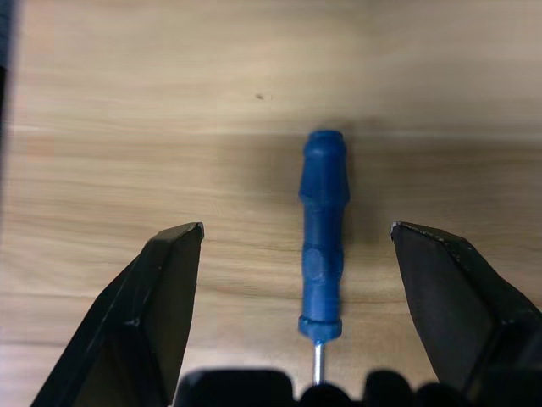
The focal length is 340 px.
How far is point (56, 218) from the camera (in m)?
0.170
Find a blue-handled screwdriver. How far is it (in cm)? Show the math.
Pixel: (324, 194)
Edge pixels: (302, 257), (343, 257)
Size in pixels = 343 − 302 = 41 px
True size ≈ 1.7 cm
Depth = focal length × true size / size in pixels = 340 × 1.7 / 41 = 14.1 cm
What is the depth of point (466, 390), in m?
0.066
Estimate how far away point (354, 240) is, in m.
0.147
